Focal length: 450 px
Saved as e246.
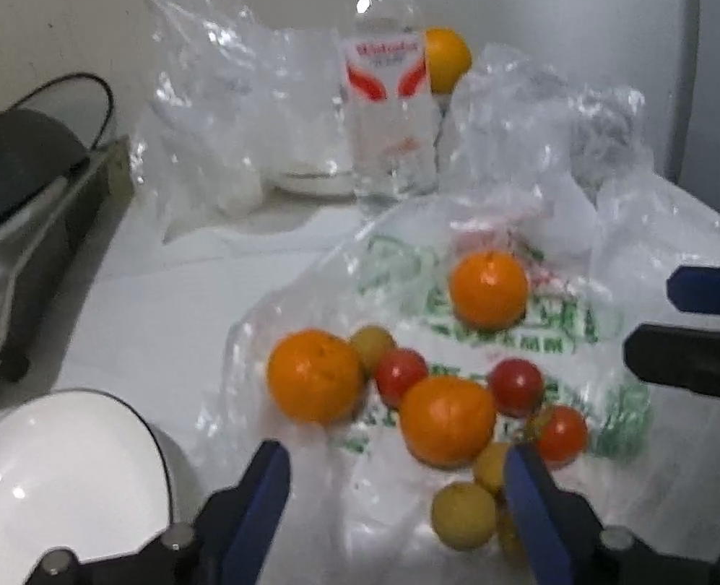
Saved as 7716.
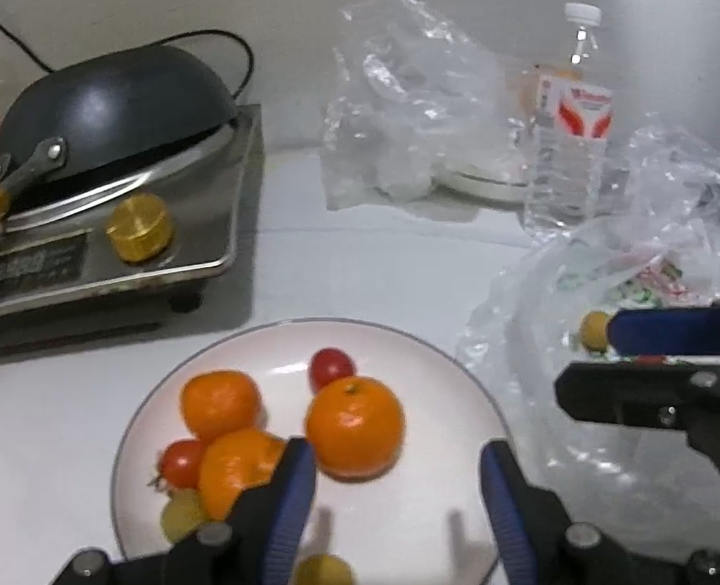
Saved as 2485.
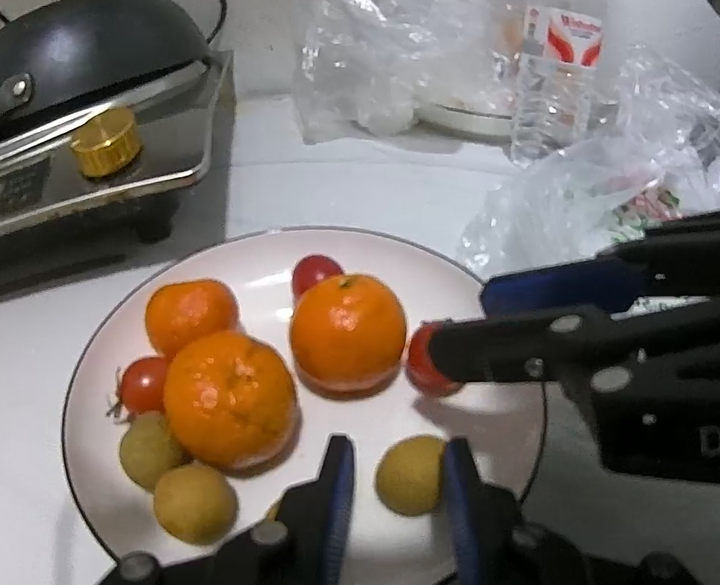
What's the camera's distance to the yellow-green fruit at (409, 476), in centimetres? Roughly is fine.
12 centimetres
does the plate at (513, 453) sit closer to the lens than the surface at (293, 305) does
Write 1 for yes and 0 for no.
1
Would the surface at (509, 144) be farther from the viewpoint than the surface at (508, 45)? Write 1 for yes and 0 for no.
1
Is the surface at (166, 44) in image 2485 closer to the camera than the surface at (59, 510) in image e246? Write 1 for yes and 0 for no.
0
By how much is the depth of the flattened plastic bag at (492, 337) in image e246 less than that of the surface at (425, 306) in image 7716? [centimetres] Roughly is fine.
7 centimetres
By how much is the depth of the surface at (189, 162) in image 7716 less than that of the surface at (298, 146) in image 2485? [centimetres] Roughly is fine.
6 centimetres
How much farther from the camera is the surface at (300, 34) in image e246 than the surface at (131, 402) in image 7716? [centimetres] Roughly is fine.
9 centimetres
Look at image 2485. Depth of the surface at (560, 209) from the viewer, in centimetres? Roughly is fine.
27 centimetres
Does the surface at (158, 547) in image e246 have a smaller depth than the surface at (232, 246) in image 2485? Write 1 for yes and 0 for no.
1
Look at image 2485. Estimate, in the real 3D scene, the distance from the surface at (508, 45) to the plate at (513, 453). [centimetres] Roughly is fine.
38 centimetres
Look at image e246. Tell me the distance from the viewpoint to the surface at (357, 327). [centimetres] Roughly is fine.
24 centimetres
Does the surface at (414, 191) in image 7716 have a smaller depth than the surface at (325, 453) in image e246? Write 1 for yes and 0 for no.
0
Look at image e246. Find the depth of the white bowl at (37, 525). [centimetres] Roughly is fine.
16 centimetres
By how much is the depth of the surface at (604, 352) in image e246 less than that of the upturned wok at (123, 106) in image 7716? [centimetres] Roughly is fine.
11 centimetres
